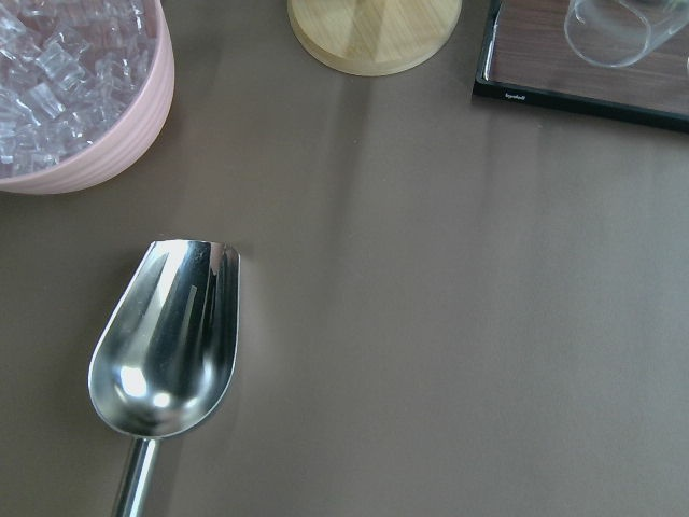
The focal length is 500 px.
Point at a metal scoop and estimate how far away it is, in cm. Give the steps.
Position in the image: (162, 366)
Edges: (97, 343), (217, 404)
Span in the image = √((217 − 97)² + (404 − 343)²) = 135 px
Physical span ≈ 9.0 cm
Distance from the camera = focal length × physical span ÷ span in the image = 500 × 9.0 ÷ 135 = 33.3 cm
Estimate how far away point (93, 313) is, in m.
0.372
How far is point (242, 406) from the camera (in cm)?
34.8
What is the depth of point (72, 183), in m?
0.327
